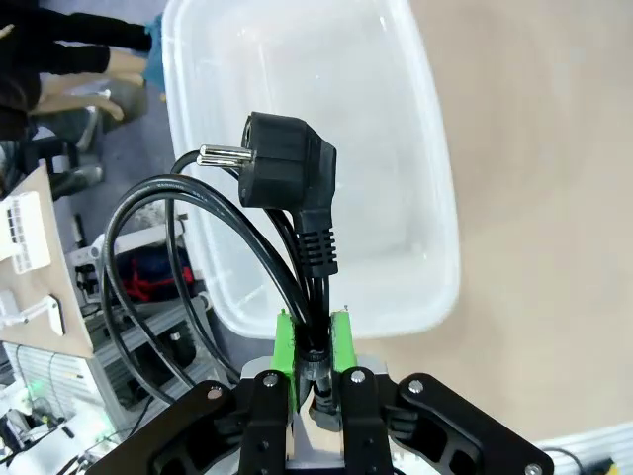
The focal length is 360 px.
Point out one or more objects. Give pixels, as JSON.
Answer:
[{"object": "plugged cable", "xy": [288, 168]}]

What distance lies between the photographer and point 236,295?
322 millimetres

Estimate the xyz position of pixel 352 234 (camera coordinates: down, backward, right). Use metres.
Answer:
(-0.009, -0.366, 0.038)

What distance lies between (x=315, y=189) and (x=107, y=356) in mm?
1158

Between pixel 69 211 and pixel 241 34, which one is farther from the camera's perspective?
pixel 69 211

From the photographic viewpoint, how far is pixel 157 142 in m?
1.530

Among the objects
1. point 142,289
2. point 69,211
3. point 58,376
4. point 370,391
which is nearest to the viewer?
point 370,391

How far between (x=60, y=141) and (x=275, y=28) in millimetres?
1887

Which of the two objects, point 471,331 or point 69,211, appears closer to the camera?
point 471,331

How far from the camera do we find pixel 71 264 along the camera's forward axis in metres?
0.958

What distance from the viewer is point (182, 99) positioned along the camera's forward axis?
287 mm

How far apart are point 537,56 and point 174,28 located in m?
0.350

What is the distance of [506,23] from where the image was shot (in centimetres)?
27.1

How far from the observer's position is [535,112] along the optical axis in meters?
0.284

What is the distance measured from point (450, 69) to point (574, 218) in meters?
0.190

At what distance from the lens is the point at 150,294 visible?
1439 mm

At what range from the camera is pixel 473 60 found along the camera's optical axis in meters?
0.294

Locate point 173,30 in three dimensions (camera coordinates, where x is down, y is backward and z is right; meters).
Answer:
(-0.199, -0.276, -0.133)
